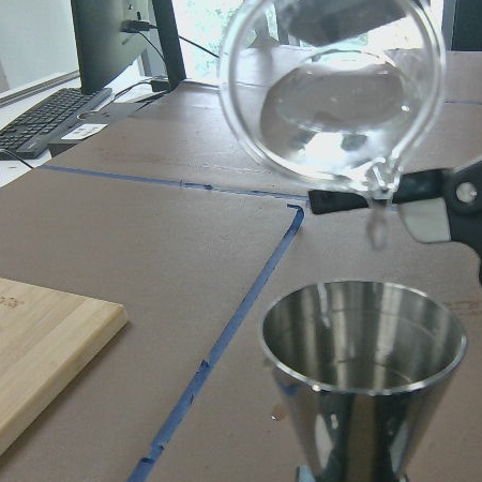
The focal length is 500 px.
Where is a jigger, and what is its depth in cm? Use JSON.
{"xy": [363, 354], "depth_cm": 19.7}
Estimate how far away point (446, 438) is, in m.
0.313
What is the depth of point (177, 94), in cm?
97.0
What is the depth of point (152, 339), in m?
0.397
